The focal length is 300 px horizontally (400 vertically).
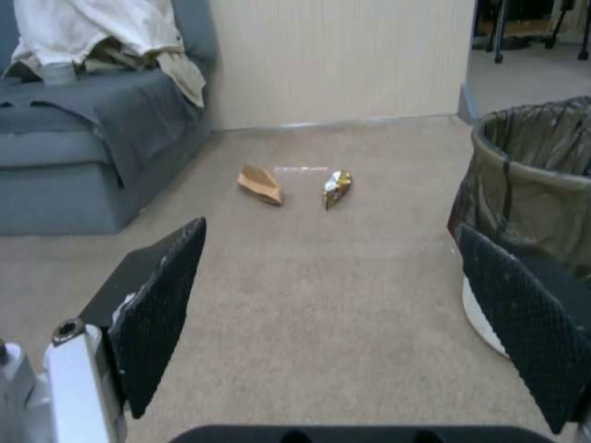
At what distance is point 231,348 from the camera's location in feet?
1.77

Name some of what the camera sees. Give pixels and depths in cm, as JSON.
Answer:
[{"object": "trash can", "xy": [542, 178], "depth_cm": 36.1}]

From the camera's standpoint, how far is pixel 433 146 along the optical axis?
3.844 ft

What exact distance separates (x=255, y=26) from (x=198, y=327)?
3.673 ft

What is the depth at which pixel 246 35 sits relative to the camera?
1360 mm

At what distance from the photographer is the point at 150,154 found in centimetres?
96.3

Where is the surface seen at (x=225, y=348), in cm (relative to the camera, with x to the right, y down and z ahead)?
(-12.4, 16.2, 54.0)

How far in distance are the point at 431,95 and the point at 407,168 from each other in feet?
1.72

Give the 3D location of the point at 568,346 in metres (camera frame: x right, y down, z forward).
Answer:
(0.064, 0.021, 0.070)

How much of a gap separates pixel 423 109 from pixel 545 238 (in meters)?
1.15

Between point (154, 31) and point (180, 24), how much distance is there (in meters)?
0.17

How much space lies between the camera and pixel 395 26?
130.3 centimetres

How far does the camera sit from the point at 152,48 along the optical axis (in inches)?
41.51

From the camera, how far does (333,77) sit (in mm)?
1398

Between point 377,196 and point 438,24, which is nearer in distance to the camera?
point 377,196

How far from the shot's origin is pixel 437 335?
51.7 centimetres

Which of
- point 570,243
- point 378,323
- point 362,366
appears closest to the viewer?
point 570,243

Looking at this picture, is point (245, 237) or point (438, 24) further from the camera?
point (438, 24)
